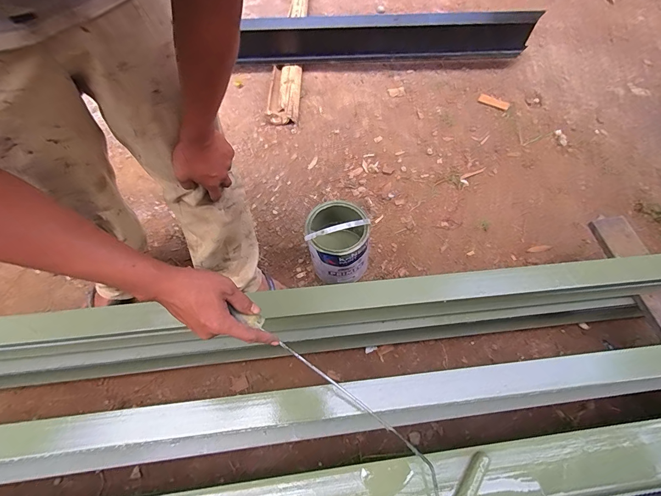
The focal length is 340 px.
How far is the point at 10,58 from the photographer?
0.405m

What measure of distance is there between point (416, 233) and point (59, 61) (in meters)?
0.925

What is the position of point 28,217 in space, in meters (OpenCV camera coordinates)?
(-0.314, -0.032, 0.360)

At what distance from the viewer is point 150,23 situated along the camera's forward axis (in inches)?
17.39

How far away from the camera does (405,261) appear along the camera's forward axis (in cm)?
103.7

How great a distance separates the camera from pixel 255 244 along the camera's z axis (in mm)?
919

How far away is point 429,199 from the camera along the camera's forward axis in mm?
1150

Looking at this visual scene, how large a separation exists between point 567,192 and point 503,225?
0.916 ft

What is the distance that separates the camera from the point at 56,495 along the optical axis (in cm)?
77.4

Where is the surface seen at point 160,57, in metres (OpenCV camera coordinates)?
(-0.235, -0.265, 0.472)

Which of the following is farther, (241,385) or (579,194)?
(579,194)

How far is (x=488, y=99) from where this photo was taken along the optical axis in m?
1.377

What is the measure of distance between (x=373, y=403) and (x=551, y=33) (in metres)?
1.968

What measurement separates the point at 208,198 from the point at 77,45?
305 millimetres

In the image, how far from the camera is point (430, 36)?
1.412 m

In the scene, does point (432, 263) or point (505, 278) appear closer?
point (505, 278)

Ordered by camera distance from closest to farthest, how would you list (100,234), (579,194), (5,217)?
(5,217) < (100,234) < (579,194)

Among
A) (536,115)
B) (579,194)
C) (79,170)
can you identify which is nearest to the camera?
(79,170)

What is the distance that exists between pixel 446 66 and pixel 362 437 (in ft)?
4.960

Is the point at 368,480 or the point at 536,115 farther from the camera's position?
the point at 536,115

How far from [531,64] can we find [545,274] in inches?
50.79

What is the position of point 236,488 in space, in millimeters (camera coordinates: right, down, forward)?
(-156, 401, 583)

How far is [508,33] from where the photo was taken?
4.491ft
